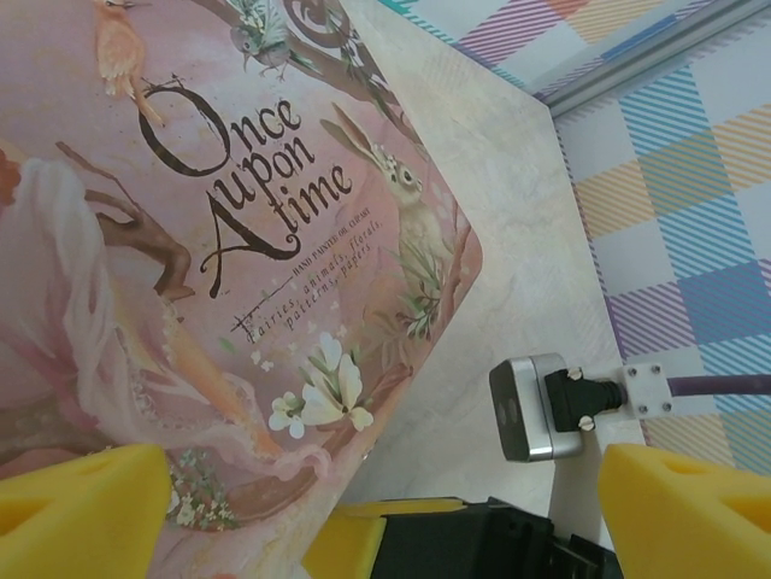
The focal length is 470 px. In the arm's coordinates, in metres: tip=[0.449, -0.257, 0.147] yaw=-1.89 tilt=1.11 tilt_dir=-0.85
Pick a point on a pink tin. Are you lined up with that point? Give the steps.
Pink tin: pixel (241, 241)
Going straight down, the gripper lands at: (254, 479)
Error right in the image ~ -0.014 m
Error up in the image ~ 0.064 m
Image right, in the arm's axes = (cos(yaw), sin(yaw)) = (cos(-1.89), sin(-1.89)) = (-0.314, -0.949)
Image up, in the arm's axes = (-sin(yaw), cos(yaw)) = (0.949, -0.314)
Move = error right * image right + error up * image up = -0.014 * (-0.314, -0.949) + 0.064 * (0.949, -0.314) = (0.065, -0.007) m
New position = tip + move = (0.449, -0.257) + (0.065, -0.007) = (0.514, -0.264) m
Length of the move = sqrt(0.065**2 + (-0.007)**2) = 0.065 m
Lined up (within 0.02 m)? 0.065 >= 0.02, so no
